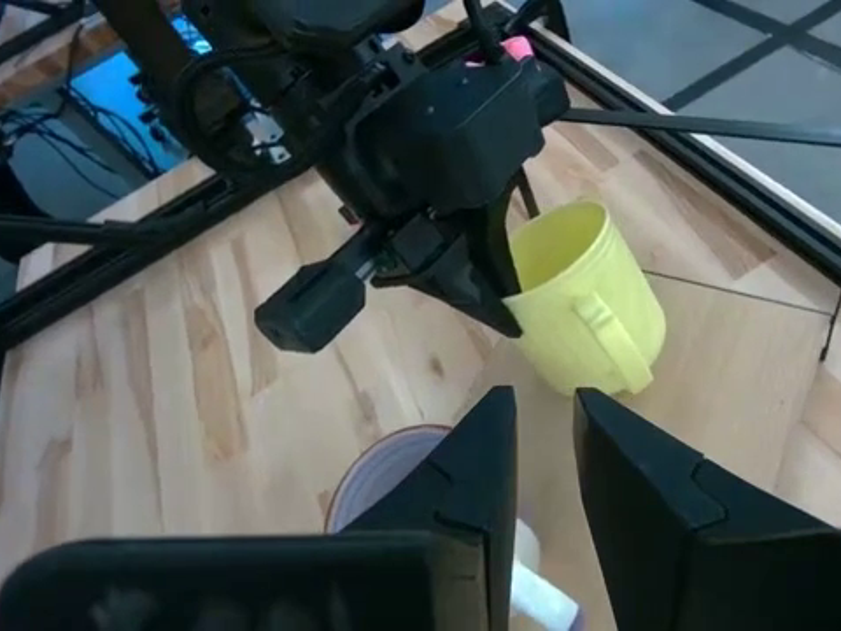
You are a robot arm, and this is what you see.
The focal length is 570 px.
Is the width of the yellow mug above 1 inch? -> yep
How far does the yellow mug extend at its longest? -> 4.4 inches
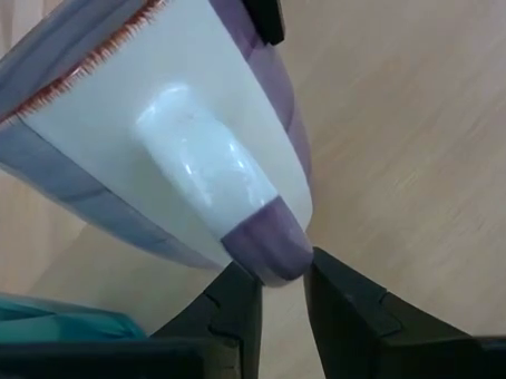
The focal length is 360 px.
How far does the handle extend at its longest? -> 1.9 inches
